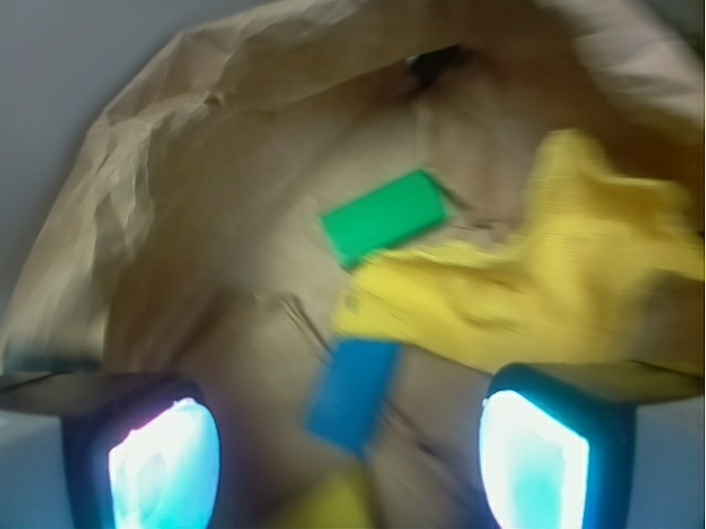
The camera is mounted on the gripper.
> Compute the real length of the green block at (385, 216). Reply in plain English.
End to end, the green block at (385, 216) spans about 6.5 cm.
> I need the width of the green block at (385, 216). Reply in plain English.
The width of the green block at (385, 216) is 3.1 cm.
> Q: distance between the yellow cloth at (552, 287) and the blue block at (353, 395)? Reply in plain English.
Measured point to point, the yellow cloth and the blue block at (353, 395) are 10.6 cm apart.
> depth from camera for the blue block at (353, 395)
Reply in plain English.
The blue block at (353, 395) is at a depth of 15.9 cm.
